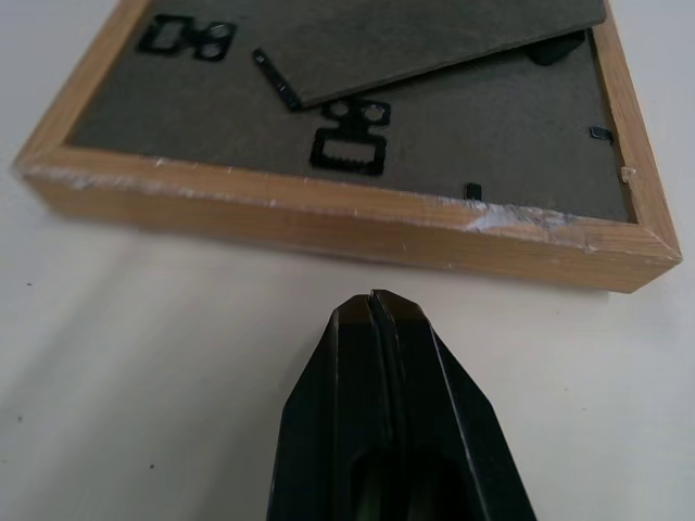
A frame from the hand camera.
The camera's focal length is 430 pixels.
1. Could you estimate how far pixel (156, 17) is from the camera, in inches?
5.5 inches.
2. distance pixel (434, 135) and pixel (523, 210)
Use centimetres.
3.1 centimetres.
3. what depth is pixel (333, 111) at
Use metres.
0.125 metres.
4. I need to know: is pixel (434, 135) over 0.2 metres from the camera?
No.
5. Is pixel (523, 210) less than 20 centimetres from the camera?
Yes.
